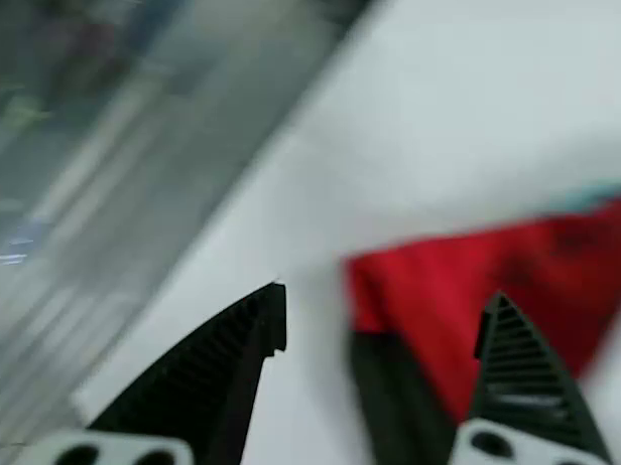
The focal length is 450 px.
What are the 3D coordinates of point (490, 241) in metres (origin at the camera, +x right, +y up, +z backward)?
(0.107, -0.005, -0.272)

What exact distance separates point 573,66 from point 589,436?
0.931 ft

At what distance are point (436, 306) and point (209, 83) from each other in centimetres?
80.2

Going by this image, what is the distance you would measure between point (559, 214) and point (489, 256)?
44mm

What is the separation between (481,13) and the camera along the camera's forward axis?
0.325 m

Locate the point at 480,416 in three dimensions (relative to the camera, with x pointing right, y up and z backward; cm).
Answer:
(3.0, -3.3, -8.2)

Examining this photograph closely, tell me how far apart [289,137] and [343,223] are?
8.5 centimetres

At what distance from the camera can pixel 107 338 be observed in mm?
1035

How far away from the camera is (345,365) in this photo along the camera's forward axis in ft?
0.937

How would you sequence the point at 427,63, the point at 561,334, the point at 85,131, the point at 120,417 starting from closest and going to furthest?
the point at 120,417 < the point at 561,334 < the point at 427,63 < the point at 85,131

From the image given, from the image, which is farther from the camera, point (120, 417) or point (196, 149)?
point (196, 149)

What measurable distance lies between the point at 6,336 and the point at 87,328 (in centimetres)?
16.2

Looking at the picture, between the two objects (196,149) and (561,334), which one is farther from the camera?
(196,149)

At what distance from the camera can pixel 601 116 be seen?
0.277 m

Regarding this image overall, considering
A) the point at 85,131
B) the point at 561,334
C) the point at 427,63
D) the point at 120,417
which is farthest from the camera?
the point at 85,131

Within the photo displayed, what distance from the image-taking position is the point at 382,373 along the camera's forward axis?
0.875ft

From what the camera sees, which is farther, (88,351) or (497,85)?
(88,351)

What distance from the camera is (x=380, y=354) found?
0.890ft

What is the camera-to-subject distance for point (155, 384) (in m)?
0.090

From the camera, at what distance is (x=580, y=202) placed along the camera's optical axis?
0.263 m

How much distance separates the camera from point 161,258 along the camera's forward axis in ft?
3.331

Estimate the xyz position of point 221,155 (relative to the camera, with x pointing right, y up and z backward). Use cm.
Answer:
(-19.2, 16.6, -97.7)

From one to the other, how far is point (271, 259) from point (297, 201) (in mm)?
45
